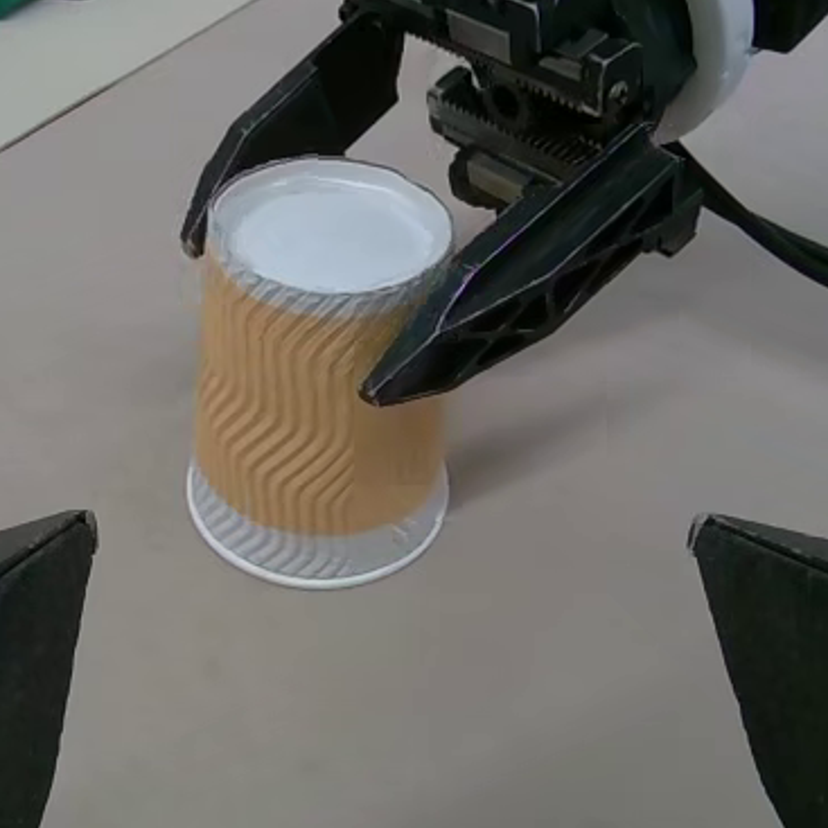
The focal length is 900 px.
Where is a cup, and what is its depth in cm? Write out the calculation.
Location: (314, 486)
Edge pixels: (316, 587), (323, 159)
Size in pixels = sqrt((323 - 316)^2 + (587 - 159)^2) = 428 px
Physical size ≈ 10.1 cm
Distance = focal length * physical size / size in pixels = 900 * 10.1 / 428 = 21.2 cm
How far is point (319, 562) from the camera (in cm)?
22.4
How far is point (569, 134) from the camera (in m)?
0.20
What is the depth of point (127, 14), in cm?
44.1
